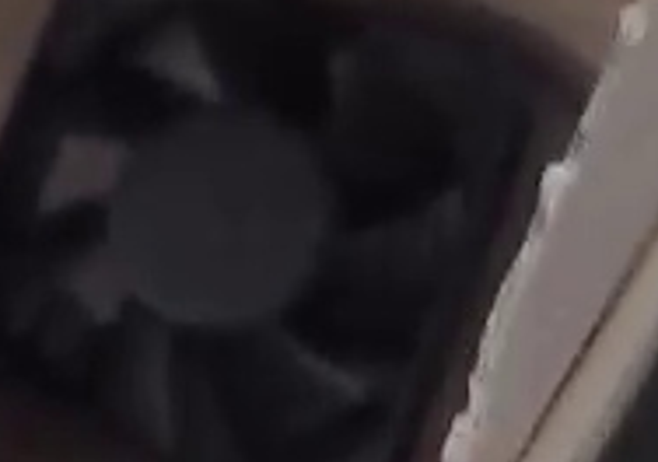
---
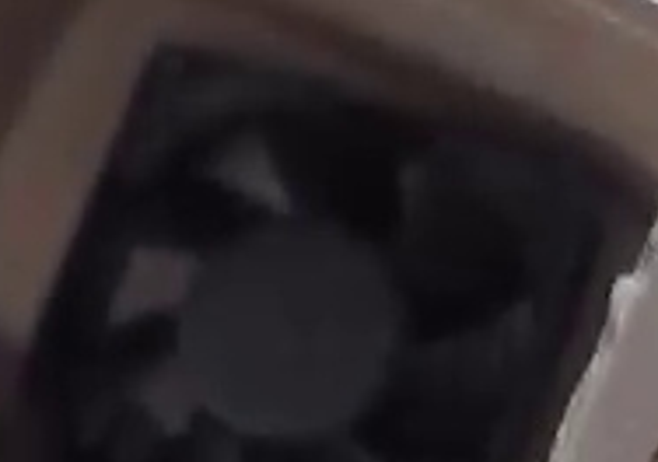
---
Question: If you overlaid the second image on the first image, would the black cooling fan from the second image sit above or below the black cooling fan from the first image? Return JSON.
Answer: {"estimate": "below"}

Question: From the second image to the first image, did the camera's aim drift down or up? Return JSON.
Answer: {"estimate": "down"}

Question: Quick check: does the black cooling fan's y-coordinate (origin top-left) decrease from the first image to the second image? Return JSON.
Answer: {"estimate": "no"}

